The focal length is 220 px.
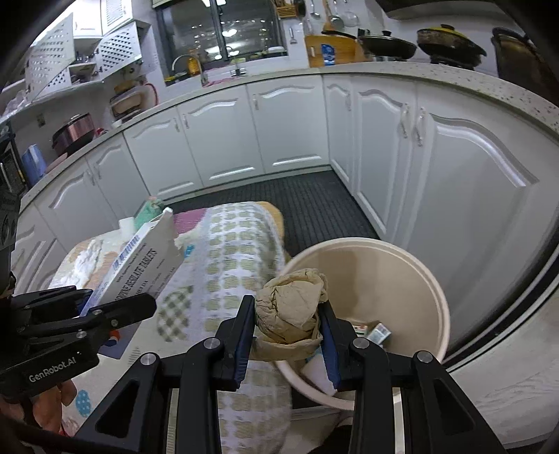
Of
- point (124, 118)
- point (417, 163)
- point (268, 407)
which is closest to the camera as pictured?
point (268, 407)

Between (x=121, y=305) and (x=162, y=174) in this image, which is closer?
(x=121, y=305)

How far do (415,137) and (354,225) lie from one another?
606 mm

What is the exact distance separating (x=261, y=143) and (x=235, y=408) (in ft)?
4.65

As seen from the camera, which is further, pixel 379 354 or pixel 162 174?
pixel 162 174

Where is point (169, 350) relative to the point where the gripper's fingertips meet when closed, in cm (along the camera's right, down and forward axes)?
(-12.1, 7.3, 6.0)

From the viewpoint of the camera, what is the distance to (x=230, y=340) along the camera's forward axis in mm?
81

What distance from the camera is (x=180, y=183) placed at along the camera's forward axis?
4.655 feet

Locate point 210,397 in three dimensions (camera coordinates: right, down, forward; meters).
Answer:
(-0.022, 0.046, 0.052)

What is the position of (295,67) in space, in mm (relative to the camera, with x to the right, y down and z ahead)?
(117, -1475, 1304)

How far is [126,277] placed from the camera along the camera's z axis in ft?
0.38

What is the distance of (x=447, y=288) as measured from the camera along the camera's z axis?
44.3cm

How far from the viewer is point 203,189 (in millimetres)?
1473

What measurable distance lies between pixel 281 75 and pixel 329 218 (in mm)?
904

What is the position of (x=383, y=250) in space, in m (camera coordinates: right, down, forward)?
(0.169, 0.004, 0.332)

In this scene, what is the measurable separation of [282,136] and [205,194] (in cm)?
69.1

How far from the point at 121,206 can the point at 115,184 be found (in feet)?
0.49

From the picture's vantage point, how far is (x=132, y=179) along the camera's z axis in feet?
3.92

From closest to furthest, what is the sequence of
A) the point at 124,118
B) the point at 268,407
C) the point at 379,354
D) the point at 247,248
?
the point at 379,354 < the point at 268,407 < the point at 247,248 < the point at 124,118

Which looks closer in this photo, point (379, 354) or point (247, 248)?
point (379, 354)

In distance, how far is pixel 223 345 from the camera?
76mm

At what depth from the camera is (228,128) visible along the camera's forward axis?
1191 millimetres

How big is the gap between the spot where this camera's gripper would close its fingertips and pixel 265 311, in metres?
0.03

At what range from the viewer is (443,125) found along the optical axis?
32.3 centimetres

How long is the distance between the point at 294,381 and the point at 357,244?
0.771 ft

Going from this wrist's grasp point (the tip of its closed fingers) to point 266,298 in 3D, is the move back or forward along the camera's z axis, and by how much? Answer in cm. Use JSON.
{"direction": "back", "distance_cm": 2.2}

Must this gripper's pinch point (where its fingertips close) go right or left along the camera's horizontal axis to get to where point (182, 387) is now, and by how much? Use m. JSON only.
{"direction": "left", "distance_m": 0.033}
